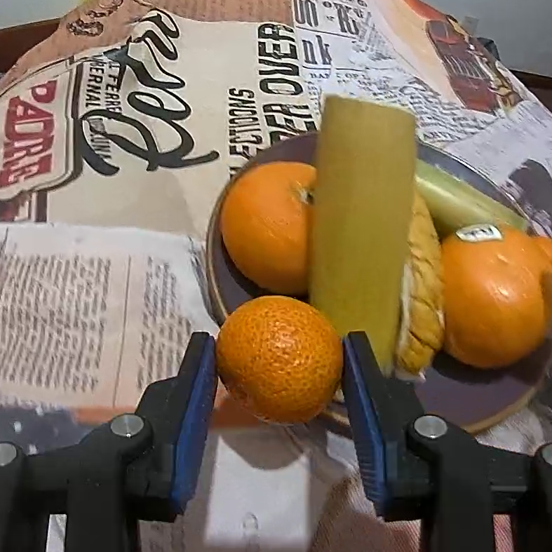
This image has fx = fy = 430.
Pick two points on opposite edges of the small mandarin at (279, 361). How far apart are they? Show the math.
True span ≈ 3.4 cm
Edges: (279, 296), (279, 423)
Span in pixels = 423 - 296 = 127 px
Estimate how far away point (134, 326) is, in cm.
18.0
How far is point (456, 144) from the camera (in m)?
0.32
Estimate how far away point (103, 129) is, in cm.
28.8
